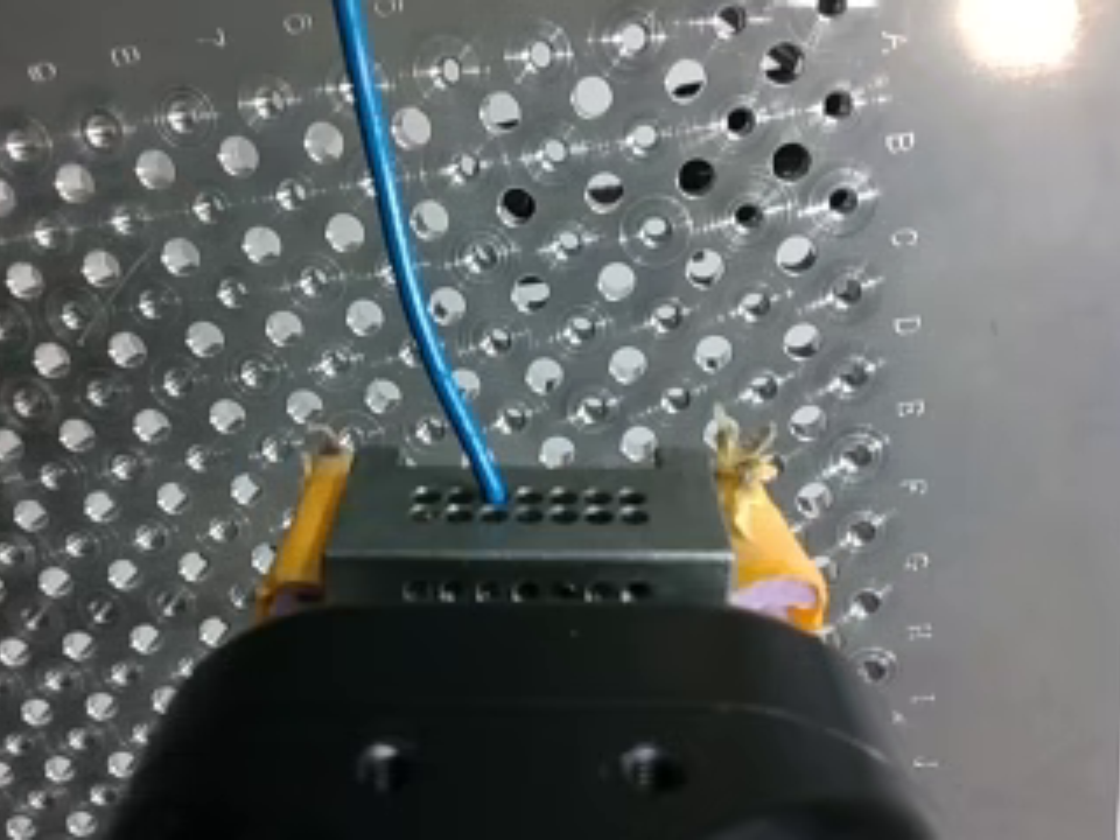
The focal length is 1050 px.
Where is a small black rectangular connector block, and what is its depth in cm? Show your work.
Location: (603, 533)
Opposite edges: (334, 526), (722, 526)
Size in pixels = 722 − 334 = 388 px
Actual size ≈ 4.1 cm
Distance from the camera = focal length × actual size / size in pixels = 1050 × 4.1 / 388 = 11.1 cm
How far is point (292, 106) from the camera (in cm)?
23.7
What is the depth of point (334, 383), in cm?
26.2
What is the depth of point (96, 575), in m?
0.28
